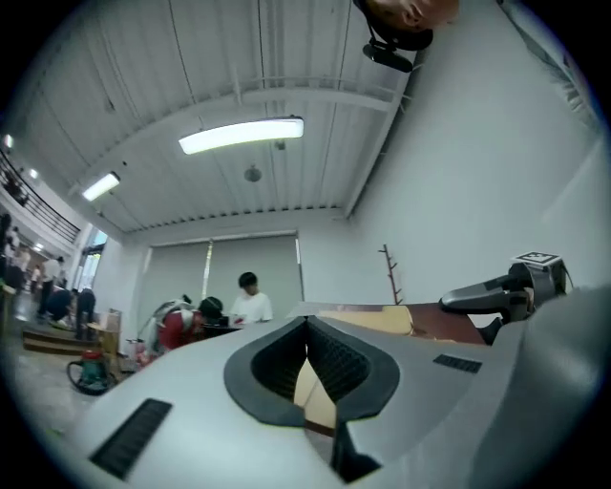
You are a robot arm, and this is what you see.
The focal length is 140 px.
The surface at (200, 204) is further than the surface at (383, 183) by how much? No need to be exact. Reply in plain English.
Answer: I'd say 0.4 m.
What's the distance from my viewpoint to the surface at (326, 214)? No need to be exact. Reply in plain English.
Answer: Roughly 2.8 m.
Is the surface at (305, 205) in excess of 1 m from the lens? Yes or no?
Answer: Yes
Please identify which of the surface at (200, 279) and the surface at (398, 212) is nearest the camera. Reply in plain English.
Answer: It looks like the surface at (398, 212) is nearer.
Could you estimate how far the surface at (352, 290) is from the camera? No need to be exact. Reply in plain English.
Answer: I'd estimate 2.3 m.
